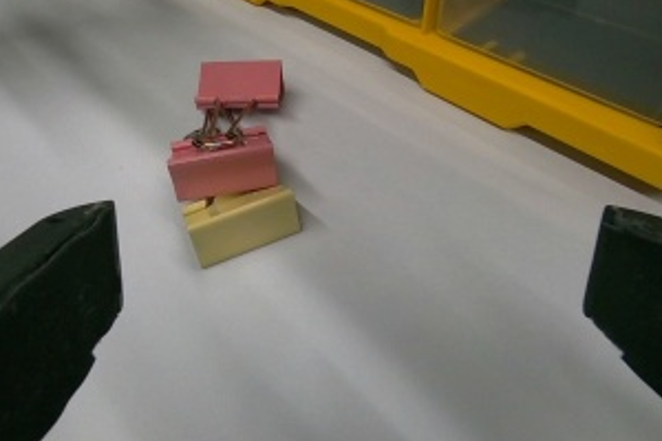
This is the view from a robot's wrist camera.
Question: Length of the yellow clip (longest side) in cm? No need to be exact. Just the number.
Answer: 4

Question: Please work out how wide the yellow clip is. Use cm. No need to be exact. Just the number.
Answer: 2

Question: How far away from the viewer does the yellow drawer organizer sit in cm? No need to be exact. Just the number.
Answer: 22

